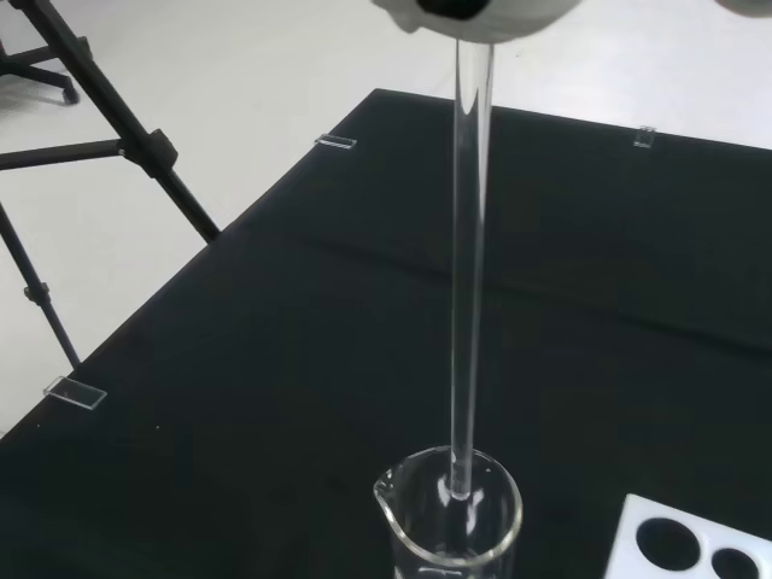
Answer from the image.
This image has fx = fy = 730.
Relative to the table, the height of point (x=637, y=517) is 8cm.
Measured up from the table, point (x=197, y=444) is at 0cm.
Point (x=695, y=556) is 8cm above the table.
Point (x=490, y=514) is 7cm above the table.
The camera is 41cm above the table.
